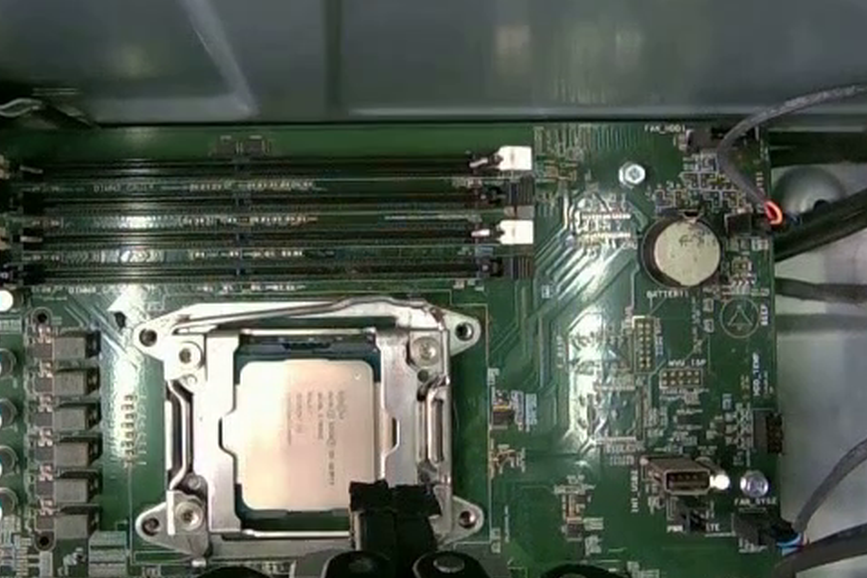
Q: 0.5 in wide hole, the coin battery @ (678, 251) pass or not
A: No.
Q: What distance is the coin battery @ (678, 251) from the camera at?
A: 8.3 in.
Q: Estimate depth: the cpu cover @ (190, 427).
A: 8.2 in.
